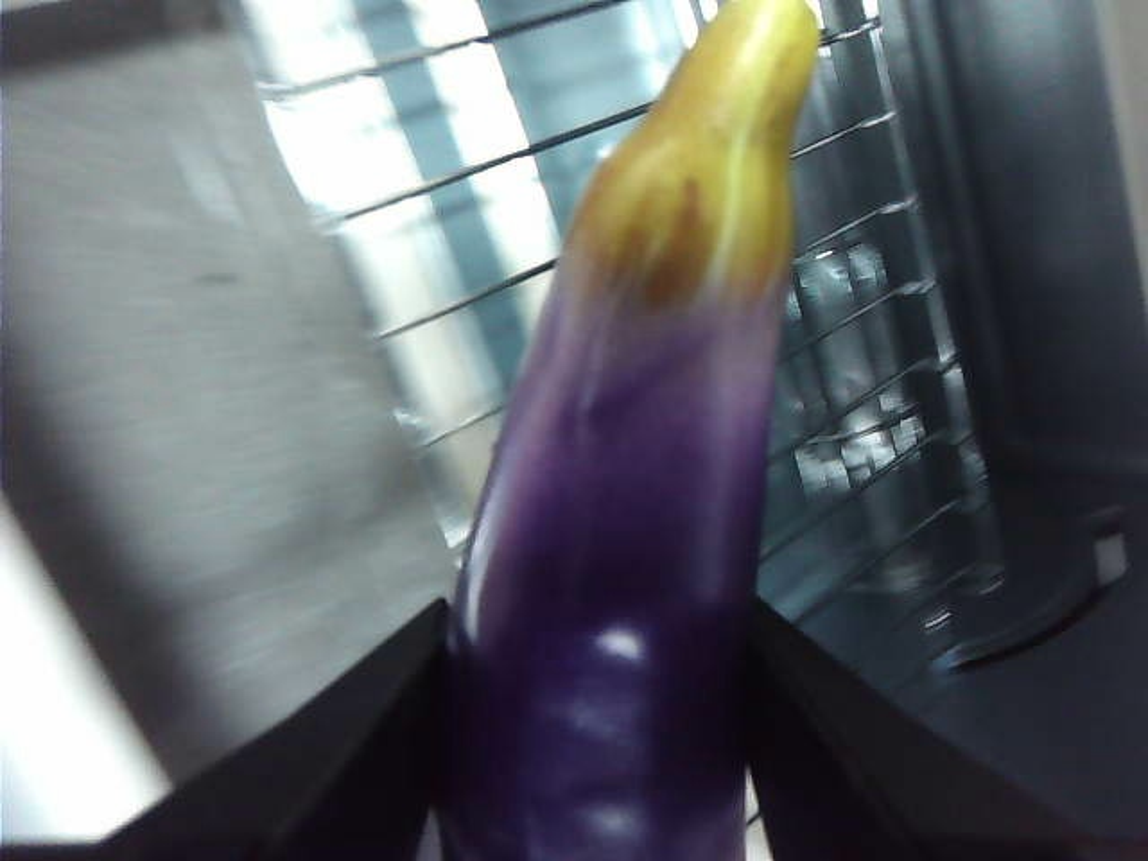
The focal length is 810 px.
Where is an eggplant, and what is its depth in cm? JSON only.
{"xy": [619, 592], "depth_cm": 8.7}
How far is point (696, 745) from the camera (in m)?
0.090
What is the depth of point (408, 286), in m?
0.240
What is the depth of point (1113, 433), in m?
0.302
